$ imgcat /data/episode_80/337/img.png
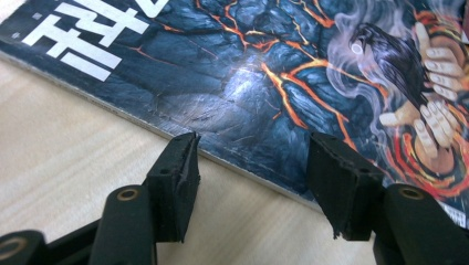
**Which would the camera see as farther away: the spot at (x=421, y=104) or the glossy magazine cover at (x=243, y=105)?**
the spot at (x=421, y=104)

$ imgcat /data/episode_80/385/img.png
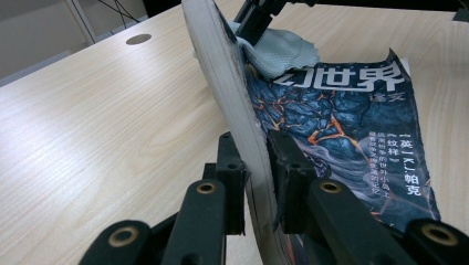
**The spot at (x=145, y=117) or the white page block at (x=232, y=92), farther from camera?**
the spot at (x=145, y=117)

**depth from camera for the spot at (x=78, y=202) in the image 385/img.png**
20 cm

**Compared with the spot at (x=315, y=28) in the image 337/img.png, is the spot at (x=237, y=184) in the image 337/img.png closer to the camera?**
yep

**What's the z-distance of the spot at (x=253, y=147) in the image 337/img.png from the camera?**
10 cm

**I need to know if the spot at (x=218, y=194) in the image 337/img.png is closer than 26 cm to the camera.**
yep

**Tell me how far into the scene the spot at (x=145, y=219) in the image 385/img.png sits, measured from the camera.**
18 cm

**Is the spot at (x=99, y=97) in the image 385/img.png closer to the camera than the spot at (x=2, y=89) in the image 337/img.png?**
nope

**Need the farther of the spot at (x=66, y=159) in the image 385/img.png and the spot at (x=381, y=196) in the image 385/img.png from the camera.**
the spot at (x=66, y=159) in the image 385/img.png

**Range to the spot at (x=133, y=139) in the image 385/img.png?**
25 cm

